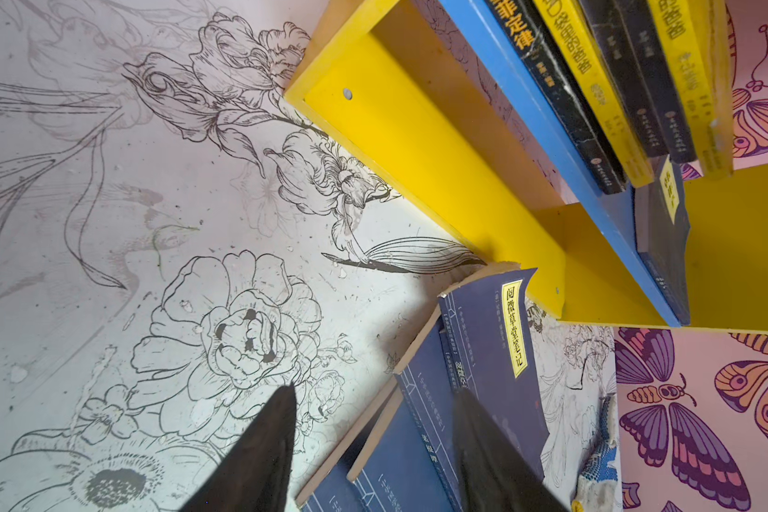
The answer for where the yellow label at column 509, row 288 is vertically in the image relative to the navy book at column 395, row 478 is up.
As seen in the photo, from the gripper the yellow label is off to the right.
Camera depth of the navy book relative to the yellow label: closer.
